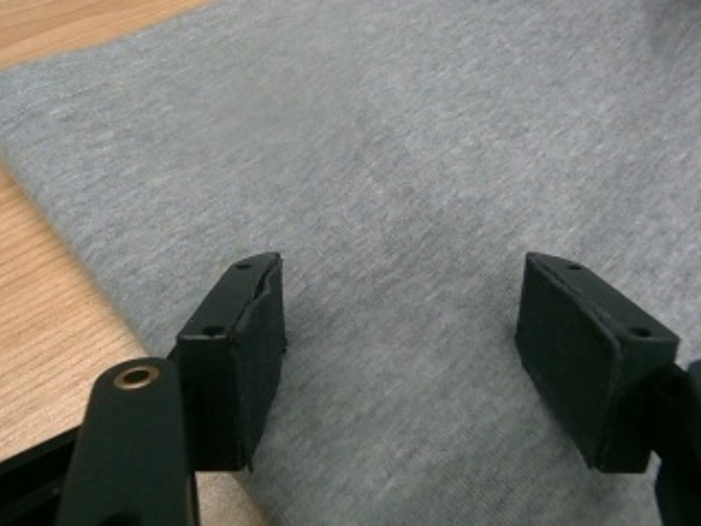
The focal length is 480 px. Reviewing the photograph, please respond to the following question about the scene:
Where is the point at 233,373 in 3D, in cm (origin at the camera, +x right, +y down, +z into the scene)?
(-1.6, 1.5, 6.6)

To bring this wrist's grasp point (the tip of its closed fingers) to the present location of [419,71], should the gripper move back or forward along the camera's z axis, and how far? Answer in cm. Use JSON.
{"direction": "forward", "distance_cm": 4.0}

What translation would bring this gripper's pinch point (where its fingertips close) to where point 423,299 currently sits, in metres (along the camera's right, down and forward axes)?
(0.005, 0.000, -0.014)

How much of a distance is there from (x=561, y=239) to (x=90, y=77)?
0.143m

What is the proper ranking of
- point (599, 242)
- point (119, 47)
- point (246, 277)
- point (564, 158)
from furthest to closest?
point (119, 47)
point (564, 158)
point (599, 242)
point (246, 277)

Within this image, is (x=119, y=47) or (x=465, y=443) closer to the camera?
(x=465, y=443)

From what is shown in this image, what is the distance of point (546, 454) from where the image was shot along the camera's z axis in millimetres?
83

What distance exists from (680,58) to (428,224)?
0.121 metres

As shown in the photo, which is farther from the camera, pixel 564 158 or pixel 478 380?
pixel 564 158

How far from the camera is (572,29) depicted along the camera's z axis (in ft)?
0.549

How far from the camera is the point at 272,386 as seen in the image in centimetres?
8.5

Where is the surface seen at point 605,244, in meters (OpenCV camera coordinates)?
(0.058, -0.004, 0.107)

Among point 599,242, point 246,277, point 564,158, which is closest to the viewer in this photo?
point 246,277

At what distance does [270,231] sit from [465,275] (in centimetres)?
4.5

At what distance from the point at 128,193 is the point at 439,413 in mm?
87

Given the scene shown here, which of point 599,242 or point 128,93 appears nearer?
point 599,242

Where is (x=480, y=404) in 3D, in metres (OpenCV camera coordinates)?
(0.024, 0.026, 0.088)

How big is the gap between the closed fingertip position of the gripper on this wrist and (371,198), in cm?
2.4

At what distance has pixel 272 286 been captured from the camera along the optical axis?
85 millimetres

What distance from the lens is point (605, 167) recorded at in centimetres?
12.5

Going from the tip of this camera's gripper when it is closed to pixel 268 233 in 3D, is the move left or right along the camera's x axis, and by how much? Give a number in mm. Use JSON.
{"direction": "left", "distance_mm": 29}

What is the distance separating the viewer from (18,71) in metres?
0.141

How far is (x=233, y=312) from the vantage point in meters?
0.072

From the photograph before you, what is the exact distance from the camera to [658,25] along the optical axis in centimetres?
16.7

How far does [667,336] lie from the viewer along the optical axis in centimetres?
6.4

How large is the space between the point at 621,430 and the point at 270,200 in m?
0.085
